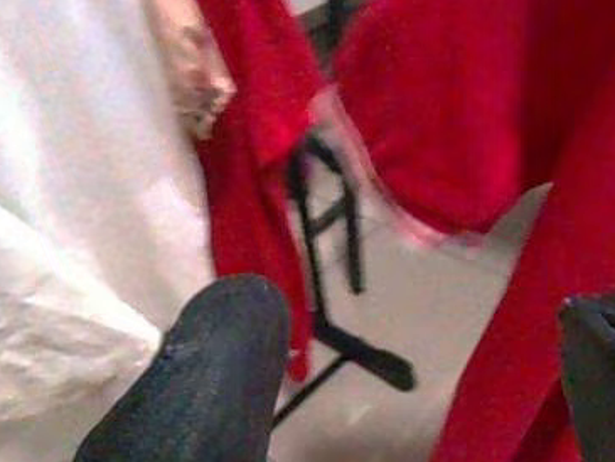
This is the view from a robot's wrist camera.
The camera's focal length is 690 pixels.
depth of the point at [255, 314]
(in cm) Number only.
8.7
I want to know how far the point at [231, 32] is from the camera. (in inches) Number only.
27.0
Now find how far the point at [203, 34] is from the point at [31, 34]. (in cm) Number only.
15.4
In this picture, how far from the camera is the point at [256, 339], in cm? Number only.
8.3
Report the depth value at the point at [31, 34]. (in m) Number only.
0.634
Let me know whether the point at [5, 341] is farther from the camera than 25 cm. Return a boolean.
True
